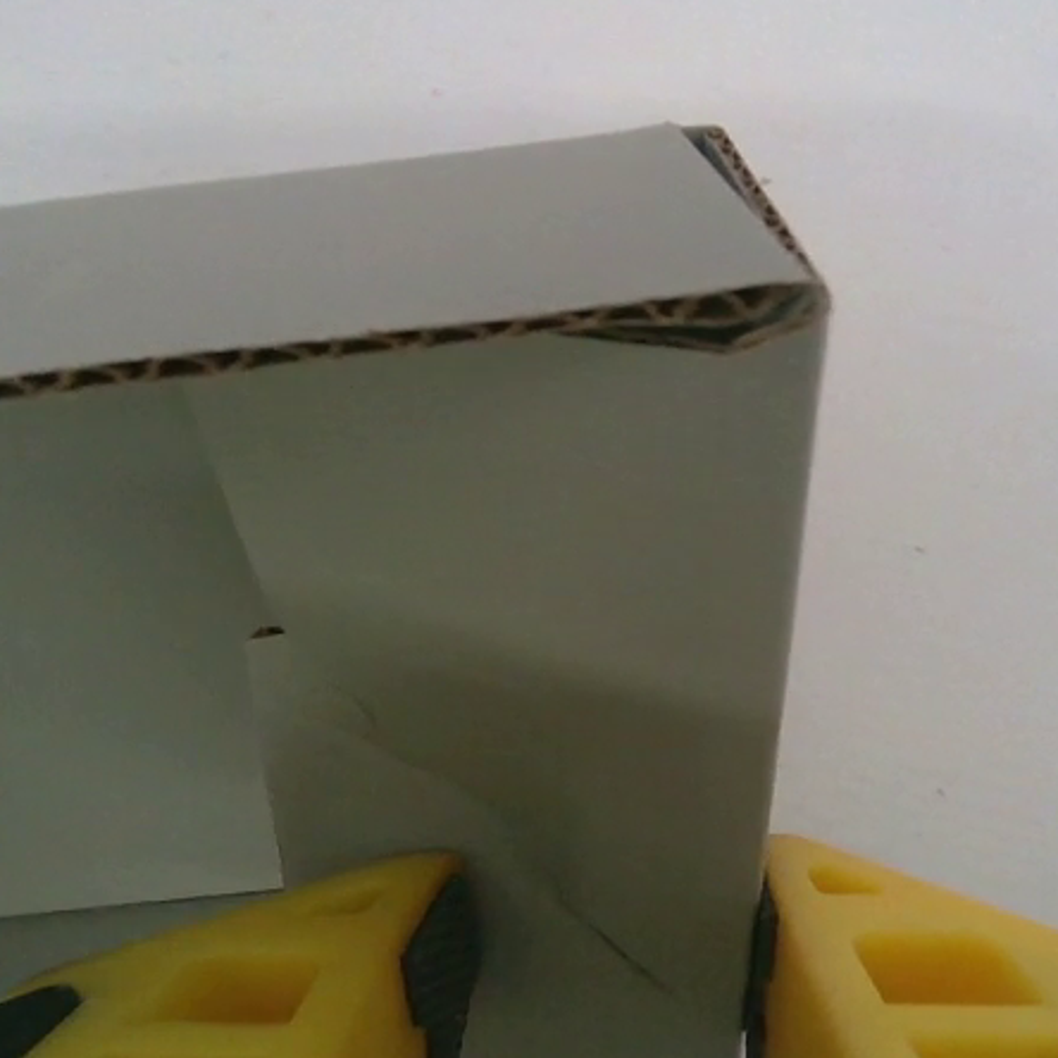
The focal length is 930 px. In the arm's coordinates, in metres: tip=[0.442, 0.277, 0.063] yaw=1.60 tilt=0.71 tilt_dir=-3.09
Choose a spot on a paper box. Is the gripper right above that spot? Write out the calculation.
Paper box: at (296, 525)
Going straight down, the gripper lands at: (593, 890)
Gap right in the image ≈ -0.022 m
Gap up in the image ≈ 0.031 m
Image right, in the arm's axes = (cos(yaw), sin(yaw)) = (cos(1.60), sin(1.60)) = (-0.029, 1.000)
Image up, in the arm's axes = (-sin(yaw), cos(yaw)) = (-1.000, -0.029)
Move = gap right * image right + gap up * image up = -0.022 * (-0.029, 1.000) + 0.031 * (-1.000, -0.029) = (-0.030, -0.023) m
New position = tip + move = (0.442, 0.277) + (-0.030, -0.023) = (0.412, 0.254) m
Distance to move = sqrt((-0.030)^2 + (-0.023)^2) = 0.038 m
Lined up (within 0.02 m)? 0.038 >= 0.02, so no
